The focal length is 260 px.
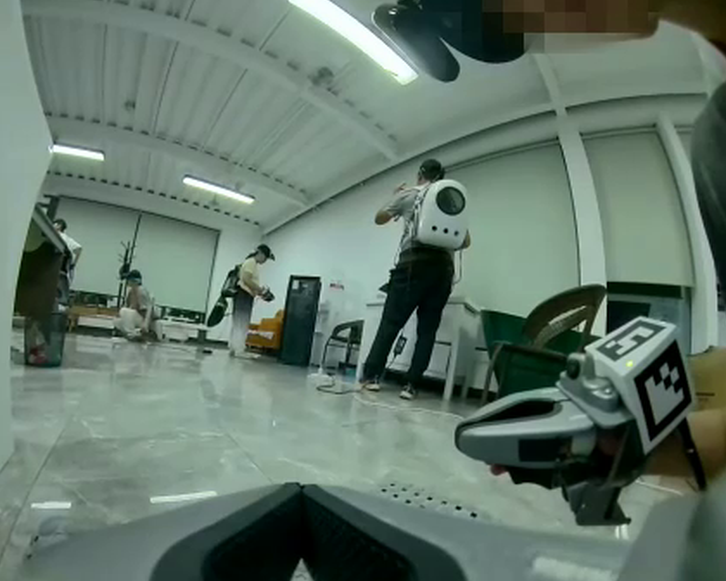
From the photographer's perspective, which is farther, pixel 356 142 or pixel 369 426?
pixel 356 142

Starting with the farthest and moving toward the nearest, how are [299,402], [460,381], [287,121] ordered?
[287,121], [460,381], [299,402]

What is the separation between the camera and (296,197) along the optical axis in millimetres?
4101

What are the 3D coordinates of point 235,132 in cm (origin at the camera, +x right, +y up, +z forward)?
(-143.3, 205.0, 287.9)

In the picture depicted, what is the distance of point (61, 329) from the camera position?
70.3 centimetres

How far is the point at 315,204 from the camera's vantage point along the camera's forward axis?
166.32 inches

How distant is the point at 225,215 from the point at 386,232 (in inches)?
134.70

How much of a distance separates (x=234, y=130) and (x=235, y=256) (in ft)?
8.786

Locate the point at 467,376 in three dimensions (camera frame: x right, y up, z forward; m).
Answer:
(0.944, -0.711, 2.238)

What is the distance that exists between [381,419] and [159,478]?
85.0cm

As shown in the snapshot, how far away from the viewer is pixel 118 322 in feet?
8.015

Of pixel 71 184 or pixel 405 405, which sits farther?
pixel 71 184

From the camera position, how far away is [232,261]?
4.889m

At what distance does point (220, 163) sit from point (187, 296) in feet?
8.573

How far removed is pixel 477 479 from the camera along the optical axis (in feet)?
1.688

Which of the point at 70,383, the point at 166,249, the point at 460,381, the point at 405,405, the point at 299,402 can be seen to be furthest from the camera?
the point at 166,249

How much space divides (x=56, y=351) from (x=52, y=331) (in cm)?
10.2

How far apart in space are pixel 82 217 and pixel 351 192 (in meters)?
4.713

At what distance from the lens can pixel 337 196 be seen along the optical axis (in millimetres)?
4027

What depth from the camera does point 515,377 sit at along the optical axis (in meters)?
1.288

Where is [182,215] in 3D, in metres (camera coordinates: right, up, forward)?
(-3.300, 1.610, 4.252)

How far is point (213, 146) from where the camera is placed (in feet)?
10.015

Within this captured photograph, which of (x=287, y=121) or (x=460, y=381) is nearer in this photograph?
(x=460, y=381)
